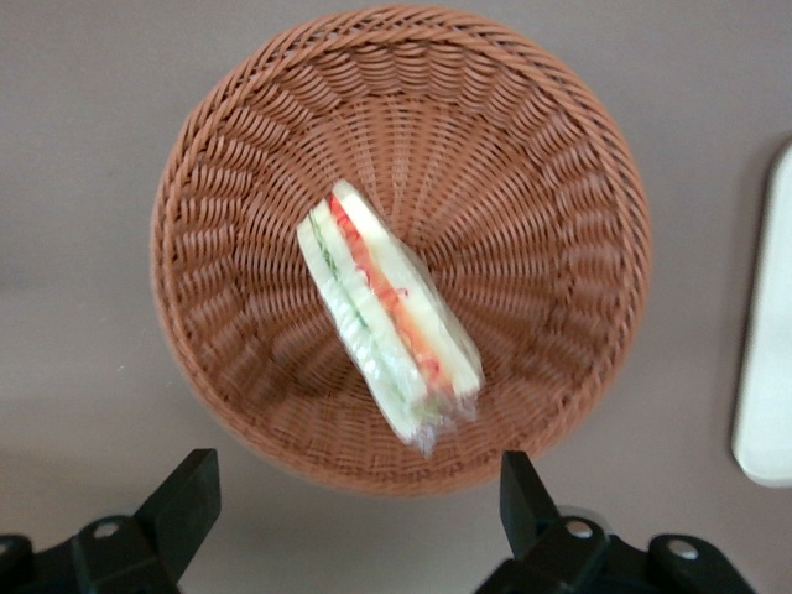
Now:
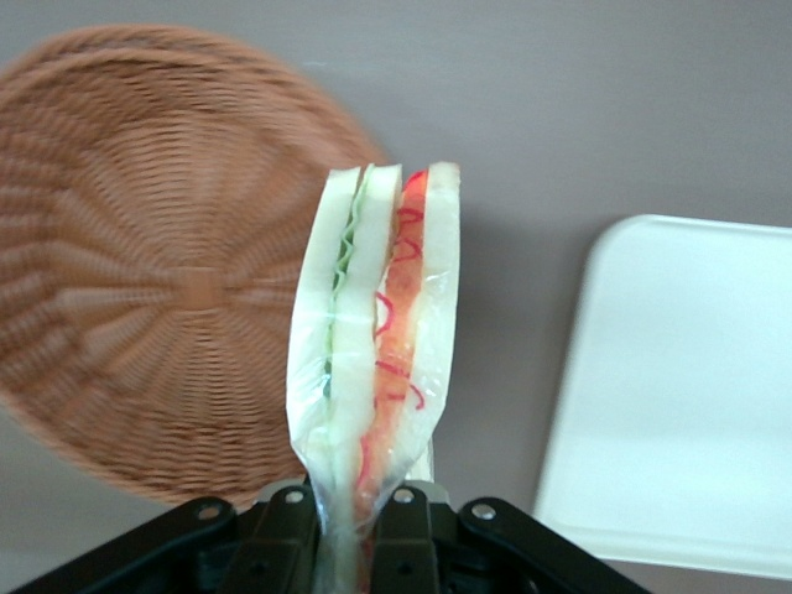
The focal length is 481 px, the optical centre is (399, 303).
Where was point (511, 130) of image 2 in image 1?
[683, 70]
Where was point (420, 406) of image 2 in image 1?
moved
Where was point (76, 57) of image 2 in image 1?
[301, 53]
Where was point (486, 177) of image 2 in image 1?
[662, 120]
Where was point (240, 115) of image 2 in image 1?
[430, 94]
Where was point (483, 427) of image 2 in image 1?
[673, 370]
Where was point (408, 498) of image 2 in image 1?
on the gripper
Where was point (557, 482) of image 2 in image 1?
[752, 413]
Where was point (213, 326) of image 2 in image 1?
hidden
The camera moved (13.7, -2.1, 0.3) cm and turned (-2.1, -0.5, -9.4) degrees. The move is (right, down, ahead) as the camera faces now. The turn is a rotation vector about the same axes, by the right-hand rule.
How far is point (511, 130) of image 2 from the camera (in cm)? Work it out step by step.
Same point in image 1: (683, 70)
Lens distortion: small
Without the rotation = (683, 70) rotated by (2.1, 0.5, 9.4) degrees = (730, 98)
Parallax in x = 730 - 511 = 219 px
Pixels from centre = 730 - 399 = 331 px
Depth = (focal length × move right - pixels from centre × move ahead) / parallax = (481 × 13.7 - 331 × 0.3) / 219 = (6589.7 - 99.3) / 219 = 6490.4 / 219 = 29.6 cm
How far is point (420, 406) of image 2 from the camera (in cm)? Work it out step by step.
Same point in image 1: it moved, so can't triangulate
Depth by eye ≈ 12.5 cm
